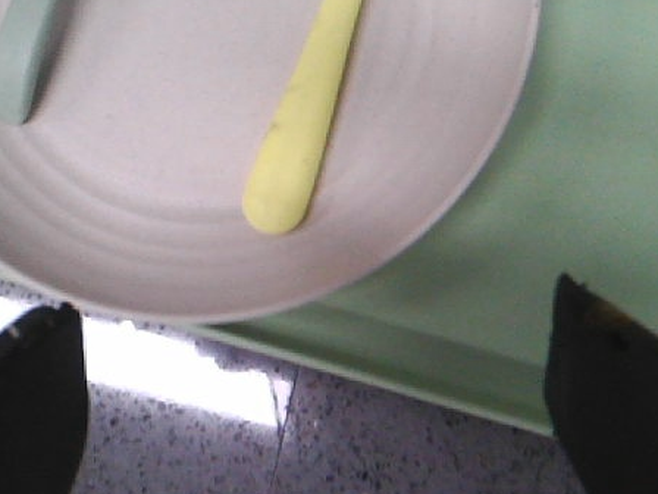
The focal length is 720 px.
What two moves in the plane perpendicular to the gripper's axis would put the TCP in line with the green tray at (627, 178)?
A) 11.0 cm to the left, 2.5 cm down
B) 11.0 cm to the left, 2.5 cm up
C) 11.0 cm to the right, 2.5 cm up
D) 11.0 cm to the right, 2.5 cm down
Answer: D)
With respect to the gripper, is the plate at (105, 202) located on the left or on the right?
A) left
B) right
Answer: A)
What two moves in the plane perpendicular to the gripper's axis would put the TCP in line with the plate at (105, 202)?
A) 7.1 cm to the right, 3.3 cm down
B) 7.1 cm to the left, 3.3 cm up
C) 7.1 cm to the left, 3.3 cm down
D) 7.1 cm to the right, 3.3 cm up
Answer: C)
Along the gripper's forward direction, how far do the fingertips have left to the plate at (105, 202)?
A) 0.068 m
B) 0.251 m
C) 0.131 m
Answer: C)
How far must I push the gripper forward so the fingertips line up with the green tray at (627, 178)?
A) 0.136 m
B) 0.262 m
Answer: A)
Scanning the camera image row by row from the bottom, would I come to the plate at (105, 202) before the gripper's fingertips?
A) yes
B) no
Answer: B)
